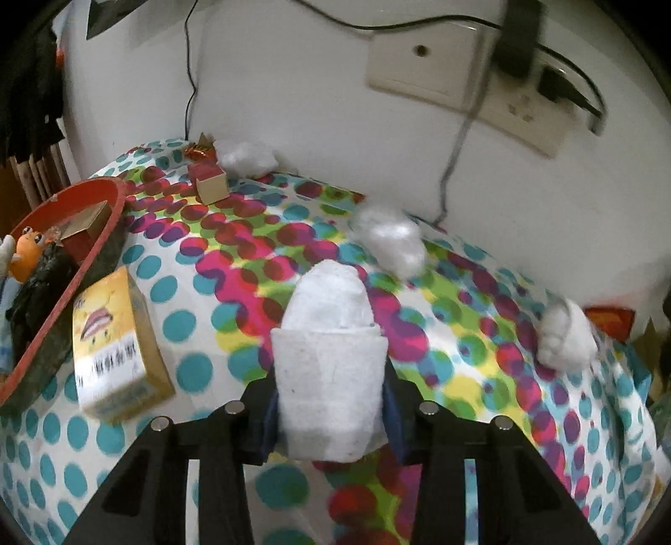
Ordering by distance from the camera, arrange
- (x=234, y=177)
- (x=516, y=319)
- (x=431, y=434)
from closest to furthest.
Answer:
1. (x=431, y=434)
2. (x=516, y=319)
3. (x=234, y=177)

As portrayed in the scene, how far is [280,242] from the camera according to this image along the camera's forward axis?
0.198 metres

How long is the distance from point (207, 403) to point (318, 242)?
0.462ft

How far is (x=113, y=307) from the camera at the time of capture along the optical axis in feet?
0.360

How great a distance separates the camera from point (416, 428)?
6.6 centimetres

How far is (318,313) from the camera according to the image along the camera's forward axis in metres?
0.087

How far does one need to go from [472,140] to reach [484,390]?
189 mm

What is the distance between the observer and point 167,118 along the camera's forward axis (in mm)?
302

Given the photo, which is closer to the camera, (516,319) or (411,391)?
(411,391)

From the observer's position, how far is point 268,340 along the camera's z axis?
0.472ft

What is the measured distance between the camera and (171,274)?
16.6 centimetres

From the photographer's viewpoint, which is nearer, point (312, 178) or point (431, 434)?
point (431, 434)

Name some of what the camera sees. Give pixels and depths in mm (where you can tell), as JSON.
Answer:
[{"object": "tablecloth", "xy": [235, 252], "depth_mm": 187}, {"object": "folded white sock", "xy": [329, 352], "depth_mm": 80}, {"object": "rolled white sock", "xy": [566, 336]}, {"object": "small red box", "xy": [208, 182], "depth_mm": 212}, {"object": "orange toy", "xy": [27, 252]}, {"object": "yellow box", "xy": [115, 348], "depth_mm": 95}]

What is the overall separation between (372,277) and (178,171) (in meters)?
0.291

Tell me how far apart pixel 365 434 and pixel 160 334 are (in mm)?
135

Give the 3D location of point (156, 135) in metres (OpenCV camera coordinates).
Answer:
(-0.335, -0.296, 0.343)

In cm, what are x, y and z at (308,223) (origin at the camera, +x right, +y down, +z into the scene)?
(-1.9, -5.8, 21.7)

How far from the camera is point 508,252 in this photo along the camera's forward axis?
207 mm
